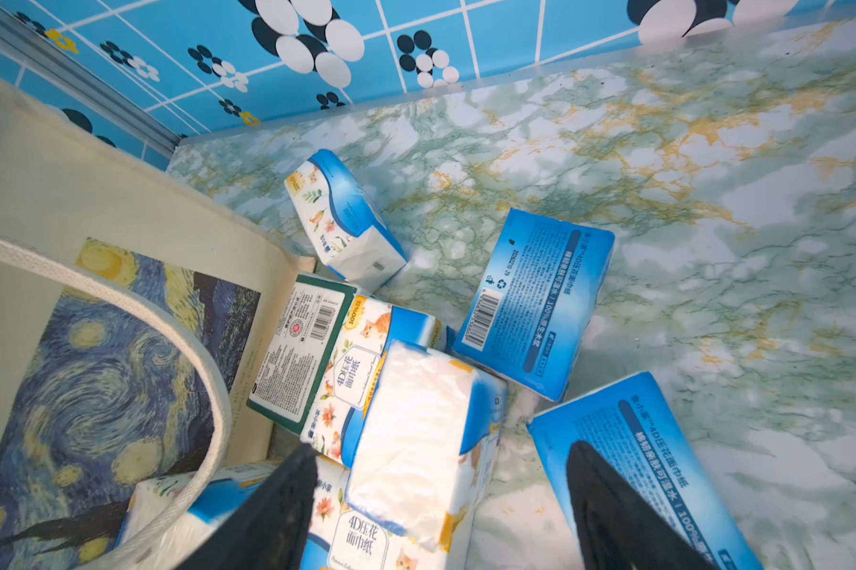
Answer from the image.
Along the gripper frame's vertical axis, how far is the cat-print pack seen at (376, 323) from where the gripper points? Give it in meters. 0.075 m down
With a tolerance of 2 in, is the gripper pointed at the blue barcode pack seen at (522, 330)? no
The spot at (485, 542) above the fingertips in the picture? no
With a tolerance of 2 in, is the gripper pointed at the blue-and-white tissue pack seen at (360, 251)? no
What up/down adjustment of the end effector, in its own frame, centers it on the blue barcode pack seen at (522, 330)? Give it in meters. 0.056 m down
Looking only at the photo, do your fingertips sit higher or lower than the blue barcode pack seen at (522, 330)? lower
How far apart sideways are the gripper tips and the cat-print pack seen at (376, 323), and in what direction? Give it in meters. 0.054 m to the left
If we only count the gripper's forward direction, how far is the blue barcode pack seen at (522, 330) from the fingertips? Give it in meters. 0.142 m
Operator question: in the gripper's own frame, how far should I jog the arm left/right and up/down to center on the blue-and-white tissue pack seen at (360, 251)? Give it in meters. 0.076 m to the left, then 0.033 m down
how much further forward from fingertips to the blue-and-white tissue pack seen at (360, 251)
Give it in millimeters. 236 mm
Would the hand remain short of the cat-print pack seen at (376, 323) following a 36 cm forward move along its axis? no
